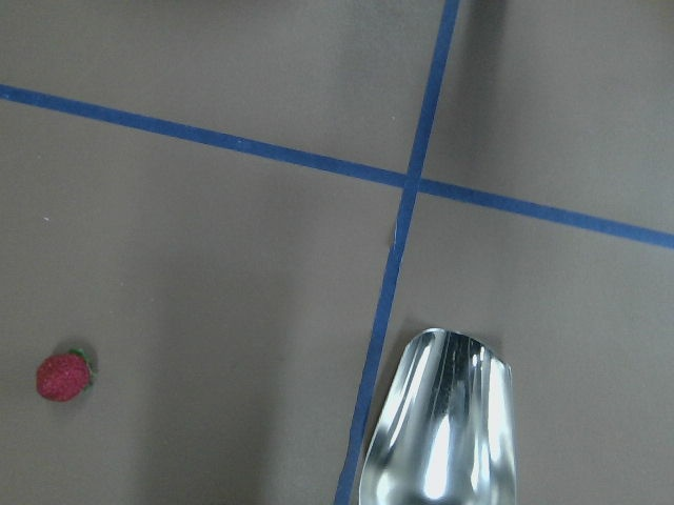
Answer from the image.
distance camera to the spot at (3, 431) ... 330 mm.
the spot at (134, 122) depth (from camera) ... 335 mm.
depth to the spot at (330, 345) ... 336 mm.
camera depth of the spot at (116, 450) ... 332 mm.
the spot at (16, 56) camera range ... 335 mm.
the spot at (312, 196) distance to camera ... 338 mm.
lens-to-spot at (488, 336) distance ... 339 mm.
